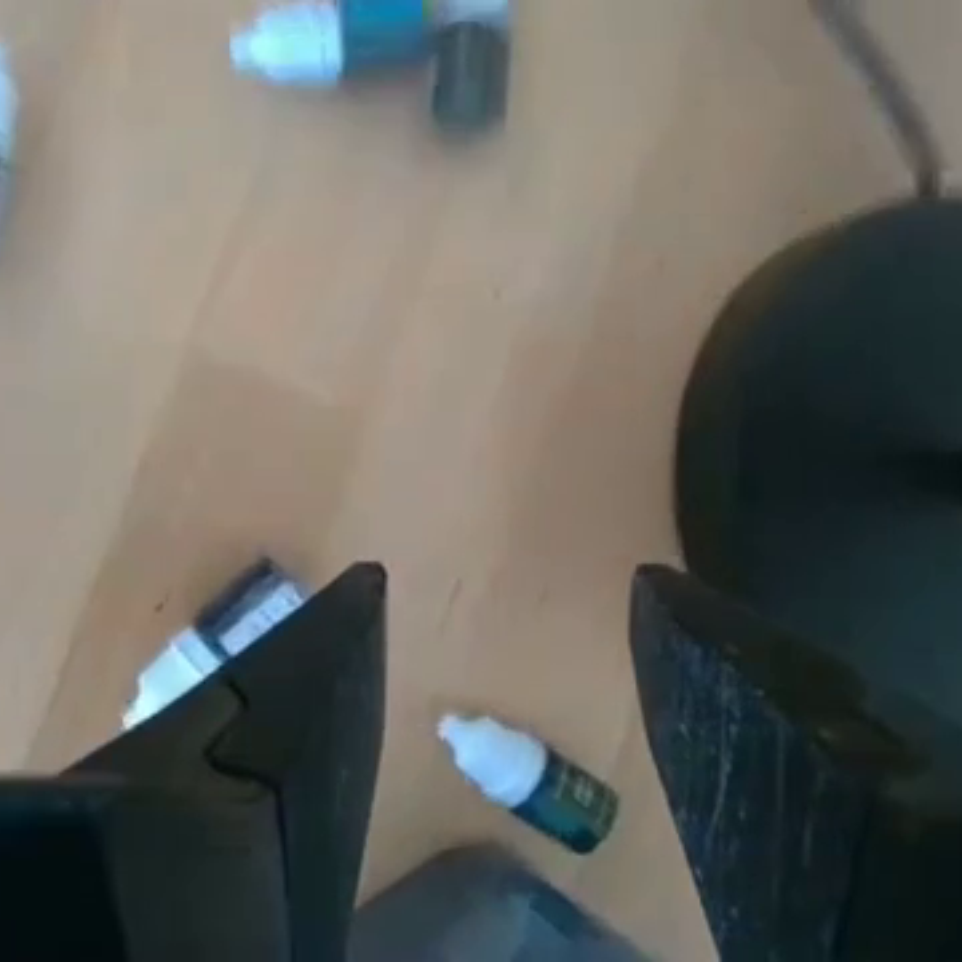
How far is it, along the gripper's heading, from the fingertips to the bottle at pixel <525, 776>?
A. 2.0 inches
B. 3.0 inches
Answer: B
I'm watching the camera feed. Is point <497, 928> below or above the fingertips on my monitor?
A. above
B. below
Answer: B
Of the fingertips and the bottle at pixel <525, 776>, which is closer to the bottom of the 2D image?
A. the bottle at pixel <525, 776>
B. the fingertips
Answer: A
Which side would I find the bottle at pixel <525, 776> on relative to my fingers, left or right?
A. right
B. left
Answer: A
